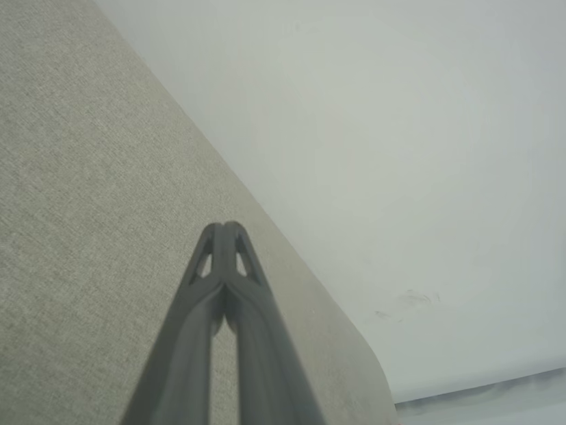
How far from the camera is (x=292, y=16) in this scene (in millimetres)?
522

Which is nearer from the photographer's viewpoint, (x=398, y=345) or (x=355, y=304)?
(x=355, y=304)

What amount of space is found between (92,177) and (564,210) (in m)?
0.906

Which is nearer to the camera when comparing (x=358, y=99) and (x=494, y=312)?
(x=358, y=99)

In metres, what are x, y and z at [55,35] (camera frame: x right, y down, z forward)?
(-0.189, -0.148, 0.250)

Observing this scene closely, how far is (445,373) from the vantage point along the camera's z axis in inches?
43.62

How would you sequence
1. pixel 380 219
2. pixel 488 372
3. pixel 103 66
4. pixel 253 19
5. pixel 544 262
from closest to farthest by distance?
pixel 103 66 < pixel 253 19 < pixel 380 219 < pixel 544 262 < pixel 488 372

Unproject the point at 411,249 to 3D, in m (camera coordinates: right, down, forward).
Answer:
(0.291, 0.083, 0.812)

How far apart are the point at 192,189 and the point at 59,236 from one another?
0.537 feet

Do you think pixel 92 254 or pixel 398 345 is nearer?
pixel 92 254

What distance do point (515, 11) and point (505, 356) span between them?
94.4cm

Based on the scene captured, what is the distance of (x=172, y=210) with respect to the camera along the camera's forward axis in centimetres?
28.3

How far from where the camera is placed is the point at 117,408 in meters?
0.170

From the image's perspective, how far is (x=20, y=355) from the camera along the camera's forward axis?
0.450ft

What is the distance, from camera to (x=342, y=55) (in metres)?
0.563

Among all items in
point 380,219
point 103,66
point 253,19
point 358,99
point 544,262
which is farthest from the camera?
point 544,262

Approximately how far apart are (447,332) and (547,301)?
252mm

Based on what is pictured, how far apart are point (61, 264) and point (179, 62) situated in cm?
47.7

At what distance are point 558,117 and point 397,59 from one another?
0.322 metres

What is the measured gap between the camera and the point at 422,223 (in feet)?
2.529

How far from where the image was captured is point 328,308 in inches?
21.71

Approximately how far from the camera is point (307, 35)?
21.26 inches

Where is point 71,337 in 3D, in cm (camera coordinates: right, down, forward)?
(-11.0, 6.6, 16.1)
